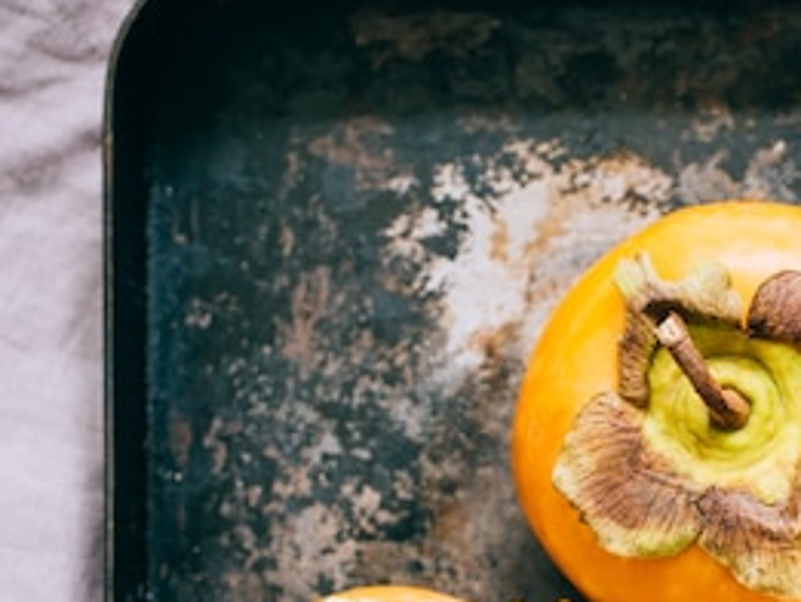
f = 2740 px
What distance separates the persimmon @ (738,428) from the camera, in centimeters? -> 42.5 cm.
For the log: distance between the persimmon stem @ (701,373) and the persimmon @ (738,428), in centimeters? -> 1.9 cm.
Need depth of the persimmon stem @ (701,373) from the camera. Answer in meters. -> 0.409 m.
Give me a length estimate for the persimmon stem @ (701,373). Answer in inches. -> 0.8 in.
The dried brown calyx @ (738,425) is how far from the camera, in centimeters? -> 42.4 cm.
